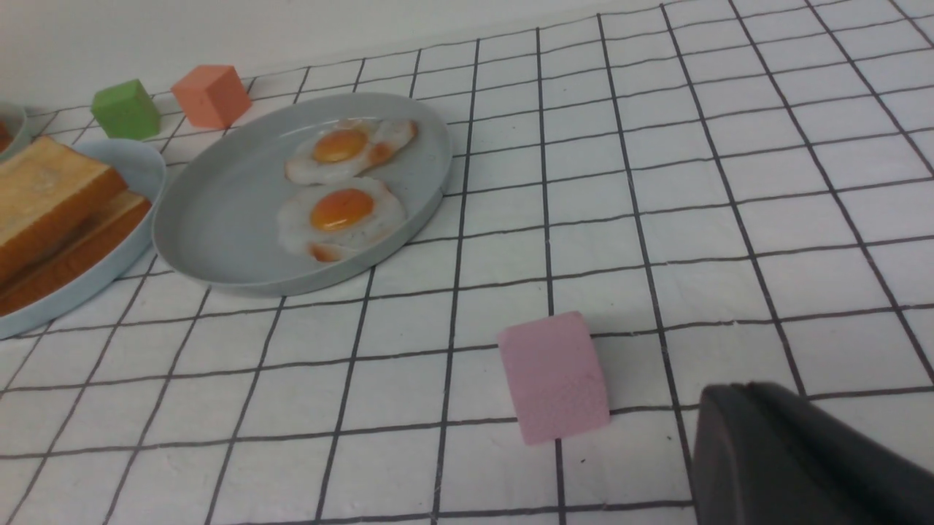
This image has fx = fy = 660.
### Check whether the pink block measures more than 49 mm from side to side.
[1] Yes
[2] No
[2] No

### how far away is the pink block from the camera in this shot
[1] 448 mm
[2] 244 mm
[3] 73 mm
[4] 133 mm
[2] 244 mm

